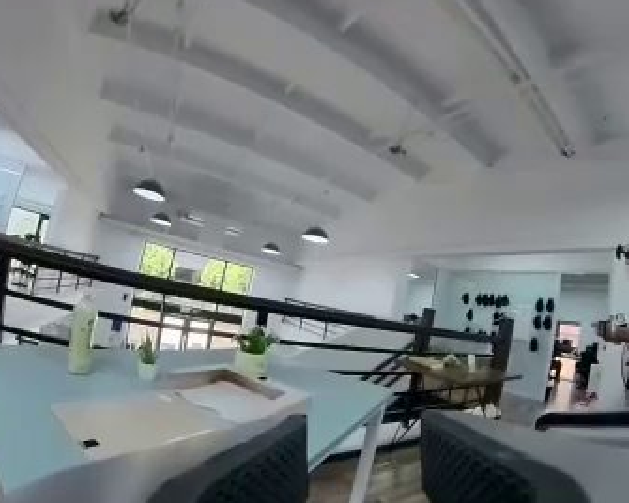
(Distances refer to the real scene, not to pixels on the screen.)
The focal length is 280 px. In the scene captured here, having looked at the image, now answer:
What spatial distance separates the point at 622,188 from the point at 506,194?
1563 mm

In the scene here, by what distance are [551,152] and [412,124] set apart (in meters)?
2.010

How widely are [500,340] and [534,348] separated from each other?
6.187ft

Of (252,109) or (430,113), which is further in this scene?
(252,109)

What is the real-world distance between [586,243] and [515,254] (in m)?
0.945

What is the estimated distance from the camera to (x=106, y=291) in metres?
7.101

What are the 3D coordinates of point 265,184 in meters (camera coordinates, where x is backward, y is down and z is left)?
(-6.346, -1.475, 1.093)

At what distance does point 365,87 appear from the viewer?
335.0 cm

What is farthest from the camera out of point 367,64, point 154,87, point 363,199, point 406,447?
point 363,199

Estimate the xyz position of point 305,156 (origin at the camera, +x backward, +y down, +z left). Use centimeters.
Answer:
(-543.4, -182.4, 20.8)

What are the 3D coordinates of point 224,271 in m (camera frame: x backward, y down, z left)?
(-6.897, 0.456, 2.187)

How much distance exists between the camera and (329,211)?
687.9 cm

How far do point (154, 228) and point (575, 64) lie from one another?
788.8 centimetres

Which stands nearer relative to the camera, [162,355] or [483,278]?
[162,355]

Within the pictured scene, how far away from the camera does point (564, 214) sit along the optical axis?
8.682 ft

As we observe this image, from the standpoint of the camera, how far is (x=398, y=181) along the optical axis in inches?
211.81

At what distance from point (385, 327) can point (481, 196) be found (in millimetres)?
2988

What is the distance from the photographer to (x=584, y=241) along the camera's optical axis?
2.377 m

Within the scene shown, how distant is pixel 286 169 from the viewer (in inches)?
229.71

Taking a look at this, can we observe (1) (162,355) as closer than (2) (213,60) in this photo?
Yes

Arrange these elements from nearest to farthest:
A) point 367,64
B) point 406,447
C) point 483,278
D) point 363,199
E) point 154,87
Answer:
point 406,447 → point 367,64 → point 154,87 → point 483,278 → point 363,199

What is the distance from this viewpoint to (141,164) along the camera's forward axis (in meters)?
6.144

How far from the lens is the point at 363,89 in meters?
3.391
